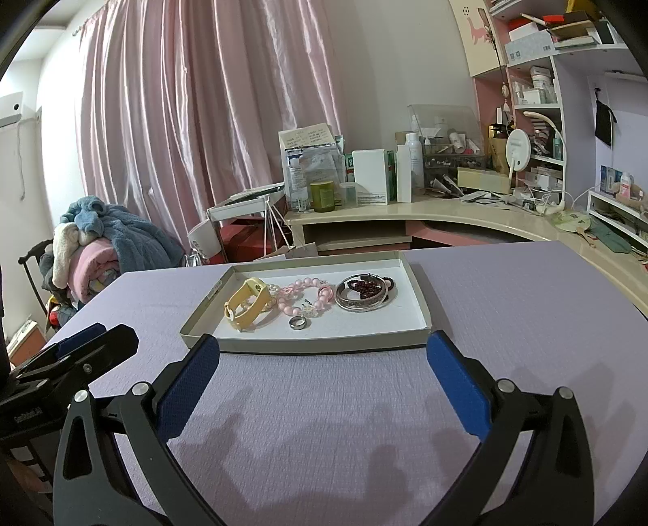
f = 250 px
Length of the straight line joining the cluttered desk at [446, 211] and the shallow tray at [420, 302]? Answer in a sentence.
Measured point to point, the cluttered desk at [446, 211] and the shallow tray at [420, 302] are 21.0 inches apart.
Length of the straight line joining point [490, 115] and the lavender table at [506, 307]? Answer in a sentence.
Measured point to point, point [490, 115] and the lavender table at [506, 307] are 45.8 inches apart.
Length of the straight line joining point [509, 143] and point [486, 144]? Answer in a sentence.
Measured point to point, point [509, 143] and point [486, 144] are 7.9 inches apart.
